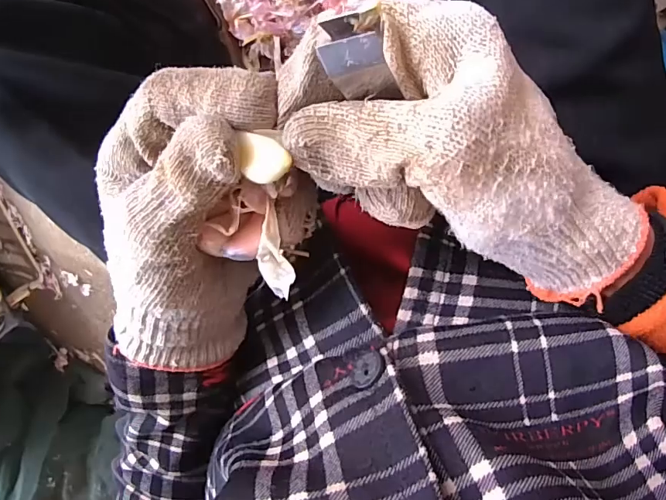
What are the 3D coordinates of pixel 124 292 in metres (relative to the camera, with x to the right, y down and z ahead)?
(-0.085, 0.019, 0.181)

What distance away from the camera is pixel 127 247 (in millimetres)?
167

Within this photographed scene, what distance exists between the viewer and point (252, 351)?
24.2cm

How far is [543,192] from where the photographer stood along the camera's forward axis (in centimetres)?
13.1

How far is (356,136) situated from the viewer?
140 millimetres

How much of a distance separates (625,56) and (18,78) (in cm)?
34.2

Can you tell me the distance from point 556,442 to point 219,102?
164 mm

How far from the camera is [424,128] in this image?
0.402 ft

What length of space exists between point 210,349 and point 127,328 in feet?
0.134

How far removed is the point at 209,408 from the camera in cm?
23.8

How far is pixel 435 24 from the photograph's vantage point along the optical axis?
0.131 metres

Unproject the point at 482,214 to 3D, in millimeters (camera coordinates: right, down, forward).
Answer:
(43, -10, 134)

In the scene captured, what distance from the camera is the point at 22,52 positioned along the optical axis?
22.1 centimetres

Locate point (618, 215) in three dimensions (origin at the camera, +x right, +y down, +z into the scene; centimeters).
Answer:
(10.1, -1.0, 14.7)

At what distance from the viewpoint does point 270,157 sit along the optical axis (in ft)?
0.479
